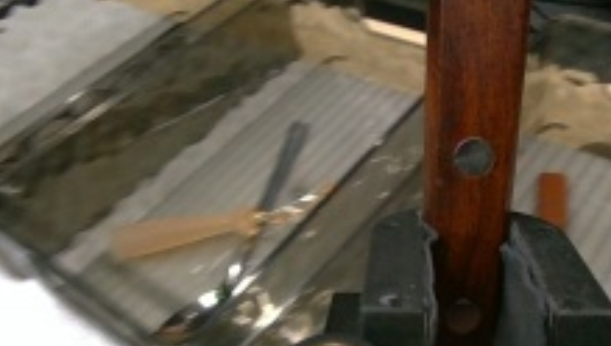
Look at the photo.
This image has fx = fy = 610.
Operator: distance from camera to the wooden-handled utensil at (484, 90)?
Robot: It's roughly 7.7 centimetres from the lens.
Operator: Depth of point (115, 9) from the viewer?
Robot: About 53.2 centimetres from the camera.
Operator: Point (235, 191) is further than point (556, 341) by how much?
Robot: The gap is 32.1 centimetres.
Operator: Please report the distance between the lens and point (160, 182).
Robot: It's 39.9 centimetres away.
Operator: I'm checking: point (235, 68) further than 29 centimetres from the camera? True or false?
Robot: True
